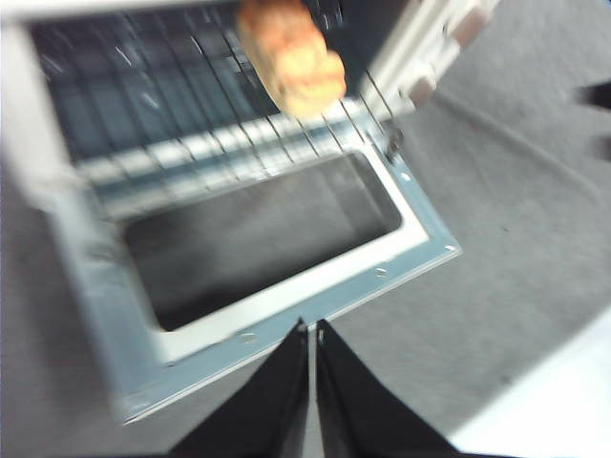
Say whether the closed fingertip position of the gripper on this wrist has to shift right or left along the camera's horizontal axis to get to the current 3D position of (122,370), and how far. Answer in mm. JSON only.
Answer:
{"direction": "left", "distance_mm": 117}

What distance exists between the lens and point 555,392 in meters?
0.411

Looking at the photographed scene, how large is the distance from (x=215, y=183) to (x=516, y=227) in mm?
328

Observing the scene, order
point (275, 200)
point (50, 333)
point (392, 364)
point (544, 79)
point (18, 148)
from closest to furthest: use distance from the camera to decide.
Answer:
point (18, 148) → point (50, 333) → point (392, 364) → point (275, 200) → point (544, 79)

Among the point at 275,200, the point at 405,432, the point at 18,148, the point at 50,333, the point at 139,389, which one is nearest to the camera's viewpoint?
the point at 405,432

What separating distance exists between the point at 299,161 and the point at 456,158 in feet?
0.632

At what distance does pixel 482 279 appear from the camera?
437 millimetres

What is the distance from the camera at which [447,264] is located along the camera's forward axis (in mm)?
431

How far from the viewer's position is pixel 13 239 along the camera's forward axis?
0.316 metres

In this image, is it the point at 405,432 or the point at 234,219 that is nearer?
the point at 405,432

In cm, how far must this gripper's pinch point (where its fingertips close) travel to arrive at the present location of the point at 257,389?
4.2

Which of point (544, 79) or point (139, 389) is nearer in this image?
point (139, 389)

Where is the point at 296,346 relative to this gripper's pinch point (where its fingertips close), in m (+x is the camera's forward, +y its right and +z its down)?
(-0.022, -0.005, -0.002)

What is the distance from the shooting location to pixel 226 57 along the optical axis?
0.409m

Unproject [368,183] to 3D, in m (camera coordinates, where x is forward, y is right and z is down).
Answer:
(0.441, 0.056, -0.047)

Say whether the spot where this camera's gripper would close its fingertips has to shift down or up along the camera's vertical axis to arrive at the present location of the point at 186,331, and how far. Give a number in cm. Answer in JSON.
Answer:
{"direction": "down", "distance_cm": 3.9}

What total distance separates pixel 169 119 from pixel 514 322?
1.221ft

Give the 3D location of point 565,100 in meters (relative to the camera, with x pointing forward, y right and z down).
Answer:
(0.606, 0.352, -0.179)

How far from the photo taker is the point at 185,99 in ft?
1.240

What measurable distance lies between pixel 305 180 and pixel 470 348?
219 millimetres

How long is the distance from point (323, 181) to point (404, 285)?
0.415 feet

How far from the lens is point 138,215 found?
352mm

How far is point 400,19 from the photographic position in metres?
0.317

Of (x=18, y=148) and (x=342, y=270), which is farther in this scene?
(x=342, y=270)

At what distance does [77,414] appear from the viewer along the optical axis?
0.937 feet

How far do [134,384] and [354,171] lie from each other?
279 millimetres

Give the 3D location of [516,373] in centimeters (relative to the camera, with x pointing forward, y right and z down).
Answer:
(40.5, 18.9, 13.4)
